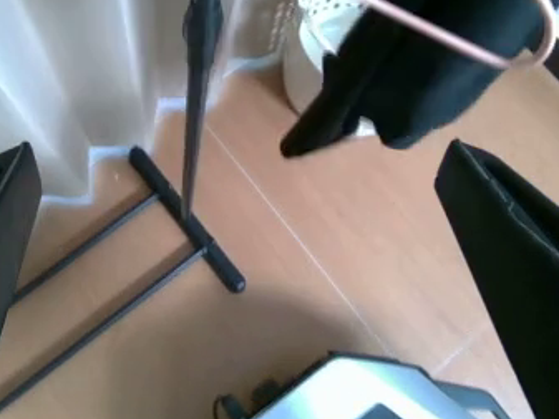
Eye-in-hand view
**Question:** Estimate the true distance between pixel (194,335) and pixel (156,325).
A. 5.7 centimeters
B. 8.5 centimeters
C. 3.8 centimeters
**Answer:** B

**Question:** From this vantage point, how far off is pixel (30,305)?
A. 113.4 centimeters
B. 201.4 centimeters
**Answer:** A

**Question:** How far back from the lens is pixel (105,312)?
A. 435.3 centimeters
B. 224.3 centimeters
C. 115.6 centimeters
**Answer:** C

**Question:** Find the distance between pixel (306,234) and pixel (123,224).
A. 41.7 centimeters
B. 24.0 centimeters
**Answer:** A

**Question:** Estimate how far from the lens pixel (123,224) is.
A. 120.7 centimeters
B. 70.9 centimeters
C. 41.7 centimeters
**Answer:** A

